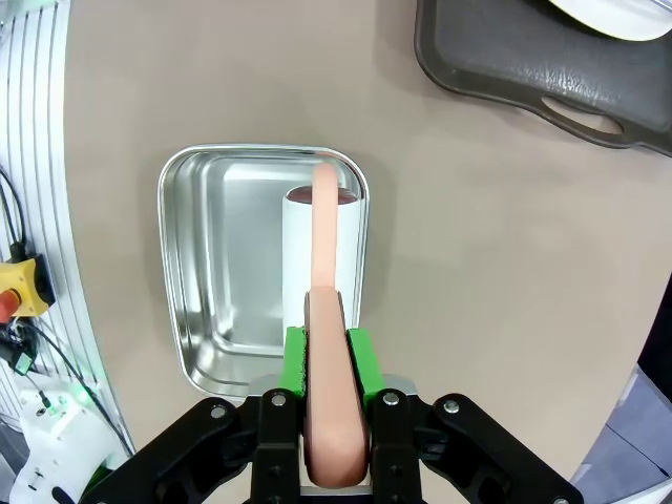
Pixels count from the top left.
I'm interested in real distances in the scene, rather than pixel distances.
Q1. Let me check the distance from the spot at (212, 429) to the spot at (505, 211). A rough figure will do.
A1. 26 cm.

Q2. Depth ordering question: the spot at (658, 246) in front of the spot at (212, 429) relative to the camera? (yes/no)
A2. No.

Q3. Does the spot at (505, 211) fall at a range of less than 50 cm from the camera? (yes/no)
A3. Yes.

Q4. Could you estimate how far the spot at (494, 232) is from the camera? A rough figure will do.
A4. 28 cm.

